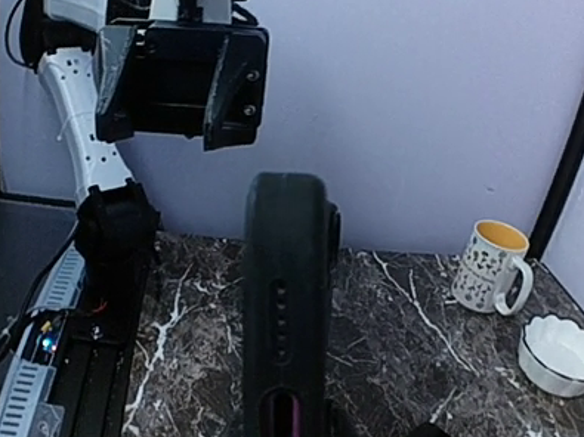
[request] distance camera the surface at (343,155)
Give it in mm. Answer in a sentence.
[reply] I'd say 808 mm.
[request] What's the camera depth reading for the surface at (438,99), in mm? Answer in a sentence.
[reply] It's about 781 mm away.
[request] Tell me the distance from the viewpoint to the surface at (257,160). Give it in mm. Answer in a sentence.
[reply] It's roughly 793 mm from the lens.
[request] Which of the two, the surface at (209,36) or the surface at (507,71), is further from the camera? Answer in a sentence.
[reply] The surface at (507,71) is more distant.
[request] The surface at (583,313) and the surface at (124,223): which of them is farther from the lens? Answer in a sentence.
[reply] The farther one is the surface at (583,313).
